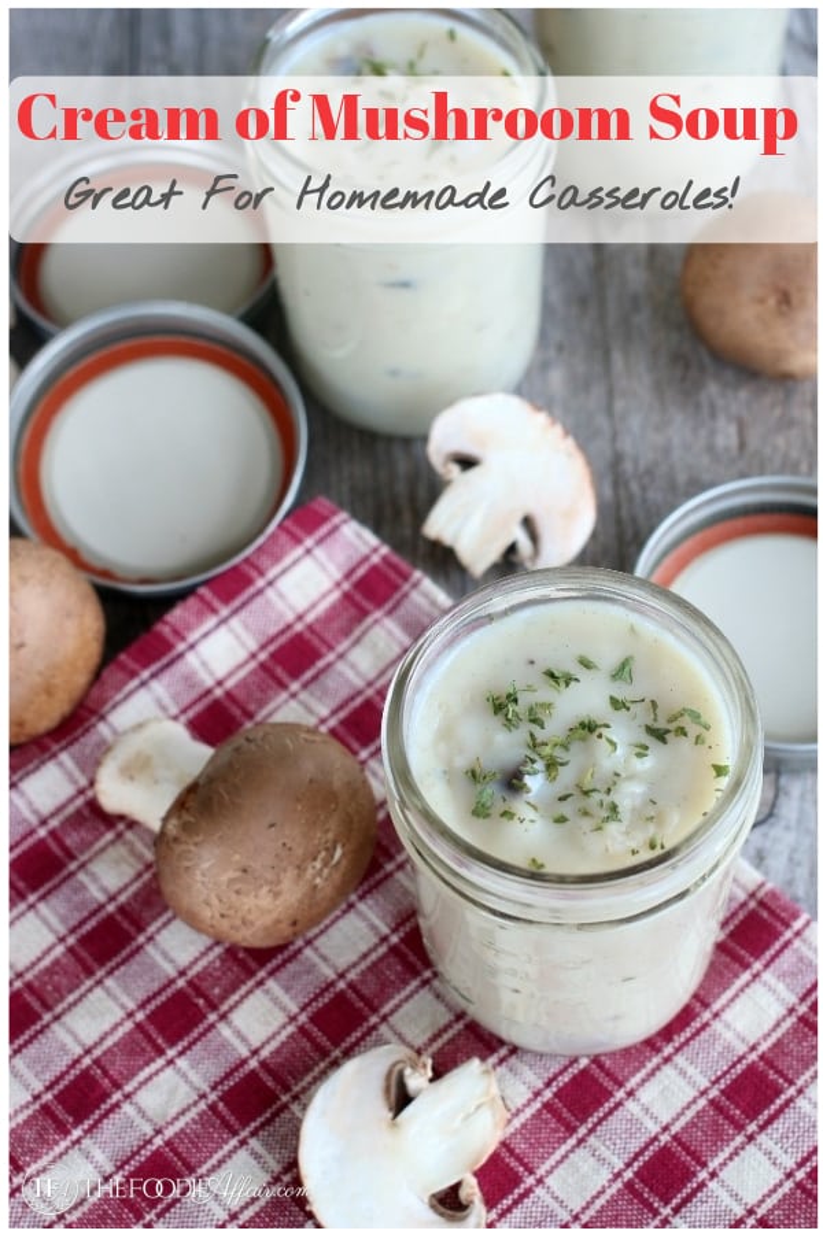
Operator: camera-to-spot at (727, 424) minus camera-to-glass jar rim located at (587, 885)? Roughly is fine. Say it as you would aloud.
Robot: Nine inches.
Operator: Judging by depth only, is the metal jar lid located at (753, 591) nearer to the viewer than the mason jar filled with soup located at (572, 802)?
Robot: No.
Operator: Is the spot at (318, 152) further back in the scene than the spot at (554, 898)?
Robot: Yes.
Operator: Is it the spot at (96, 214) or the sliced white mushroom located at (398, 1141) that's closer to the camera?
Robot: The sliced white mushroom located at (398, 1141).
